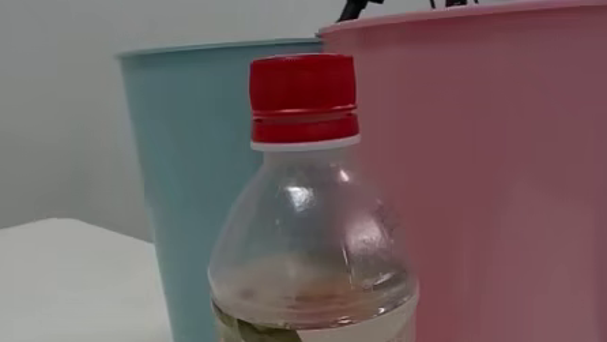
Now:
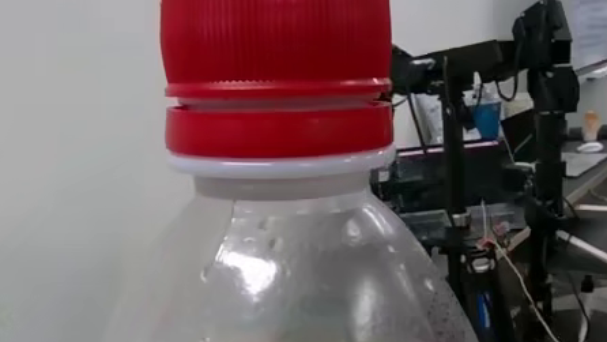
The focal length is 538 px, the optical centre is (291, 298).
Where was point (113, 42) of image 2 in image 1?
out of view
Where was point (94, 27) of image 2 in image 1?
out of view
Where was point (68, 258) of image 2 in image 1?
[33, 152]
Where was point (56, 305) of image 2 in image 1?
[15, 202]
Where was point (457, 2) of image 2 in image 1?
out of view
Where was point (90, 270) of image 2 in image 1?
[56, 170]
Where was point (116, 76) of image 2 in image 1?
out of view
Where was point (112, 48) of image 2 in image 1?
out of view
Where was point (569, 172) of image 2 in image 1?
hidden
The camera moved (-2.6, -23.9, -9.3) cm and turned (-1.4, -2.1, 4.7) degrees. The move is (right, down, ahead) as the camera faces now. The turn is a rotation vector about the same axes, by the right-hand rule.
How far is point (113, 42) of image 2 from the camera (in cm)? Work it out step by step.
Match in image 1: out of view, so can't triangulate
Depth ≈ 139.9 cm
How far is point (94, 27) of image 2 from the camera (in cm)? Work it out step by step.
Match in image 1: out of view, so can't triangulate
Depth ≈ 135.5 cm
